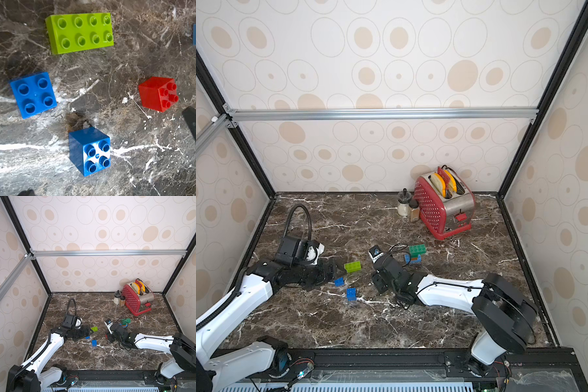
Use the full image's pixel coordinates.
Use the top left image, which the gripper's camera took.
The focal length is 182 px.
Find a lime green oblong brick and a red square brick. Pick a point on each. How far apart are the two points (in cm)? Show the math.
Lime green oblong brick: at (81, 32), depth ~ 17.6 cm
Red square brick: at (158, 94), depth ~ 23.5 cm
Difference across the image ~ 10.4 cm
Depth difference = 23.5 - 17.6 = 5.9 cm
Distance = sqrt(difference across the image**2 + depth difference**2) = sqrt(10.4**2 + 5.9**2) = 12.0 cm
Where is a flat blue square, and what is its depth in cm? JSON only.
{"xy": [32, 95], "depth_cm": 15.9}
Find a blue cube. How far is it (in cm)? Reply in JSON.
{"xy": [90, 150], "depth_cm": 17.5}
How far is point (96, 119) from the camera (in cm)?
22.5
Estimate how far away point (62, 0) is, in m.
0.181
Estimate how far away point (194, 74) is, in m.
0.332
